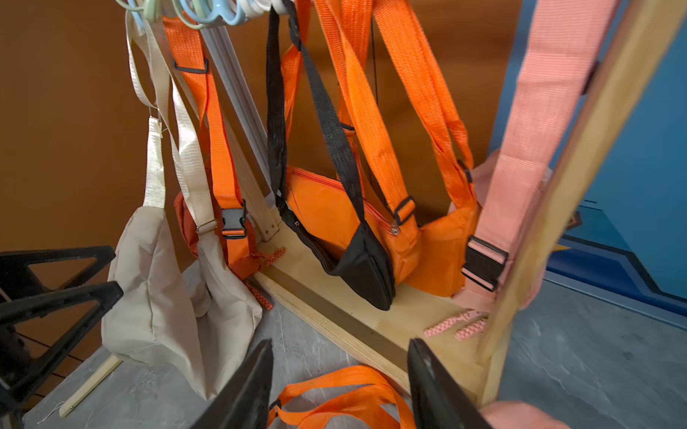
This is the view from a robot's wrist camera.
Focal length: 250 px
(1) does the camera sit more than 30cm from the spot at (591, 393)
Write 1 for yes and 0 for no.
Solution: 1
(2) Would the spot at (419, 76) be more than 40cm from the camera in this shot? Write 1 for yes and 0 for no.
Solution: 0
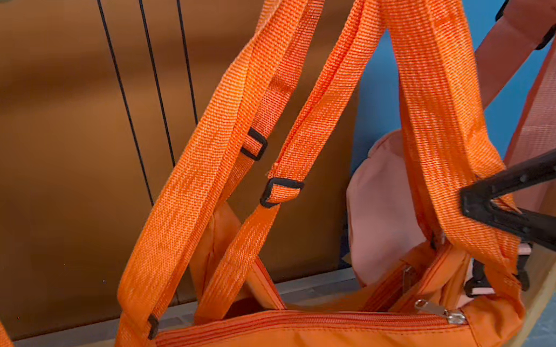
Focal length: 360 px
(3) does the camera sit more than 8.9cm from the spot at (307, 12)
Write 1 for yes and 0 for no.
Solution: 1
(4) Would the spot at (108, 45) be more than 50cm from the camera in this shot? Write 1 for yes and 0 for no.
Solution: 0
